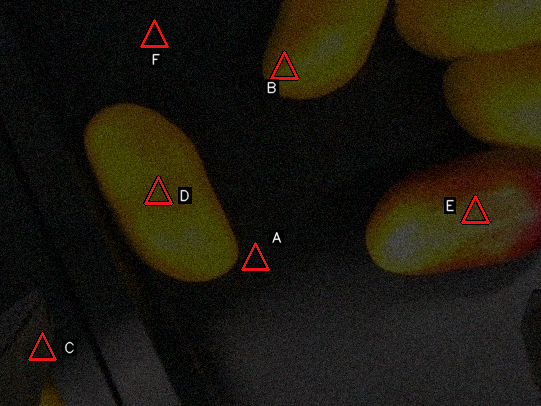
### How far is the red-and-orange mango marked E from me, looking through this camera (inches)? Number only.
11.8

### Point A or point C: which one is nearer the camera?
point C

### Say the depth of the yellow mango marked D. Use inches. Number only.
12.7

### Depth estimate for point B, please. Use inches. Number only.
13.7

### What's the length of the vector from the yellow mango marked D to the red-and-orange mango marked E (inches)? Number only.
6.7

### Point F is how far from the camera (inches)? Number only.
15.7

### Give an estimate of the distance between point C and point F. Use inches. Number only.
13.4

